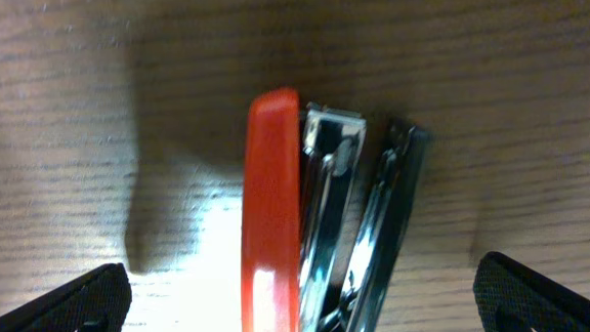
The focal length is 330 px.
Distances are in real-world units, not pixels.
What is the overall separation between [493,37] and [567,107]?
2.8cm

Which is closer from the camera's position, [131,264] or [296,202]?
[296,202]

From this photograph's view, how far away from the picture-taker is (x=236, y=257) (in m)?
0.103

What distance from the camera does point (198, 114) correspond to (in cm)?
8.8

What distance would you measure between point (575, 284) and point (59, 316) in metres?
0.141

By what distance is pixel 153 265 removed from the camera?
0.104m

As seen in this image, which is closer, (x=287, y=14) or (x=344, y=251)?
(x=287, y=14)

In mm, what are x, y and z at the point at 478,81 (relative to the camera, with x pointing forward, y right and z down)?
(85, 47, -22)

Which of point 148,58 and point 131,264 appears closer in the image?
point 148,58

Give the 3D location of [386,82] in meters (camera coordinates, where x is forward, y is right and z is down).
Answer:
(0.085, 0.023, -0.021)

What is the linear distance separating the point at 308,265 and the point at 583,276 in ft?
0.295

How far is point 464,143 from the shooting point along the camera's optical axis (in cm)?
9.0

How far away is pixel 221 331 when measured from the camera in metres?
0.113

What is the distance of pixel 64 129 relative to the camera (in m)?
0.090

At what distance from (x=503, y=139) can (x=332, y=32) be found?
0.054m

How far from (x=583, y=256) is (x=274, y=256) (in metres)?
0.097

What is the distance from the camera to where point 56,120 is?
0.089 meters

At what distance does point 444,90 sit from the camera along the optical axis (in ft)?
0.281

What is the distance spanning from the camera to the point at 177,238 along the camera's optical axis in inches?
3.96

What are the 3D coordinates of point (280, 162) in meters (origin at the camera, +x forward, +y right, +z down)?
(0.070, -0.003, -0.001)
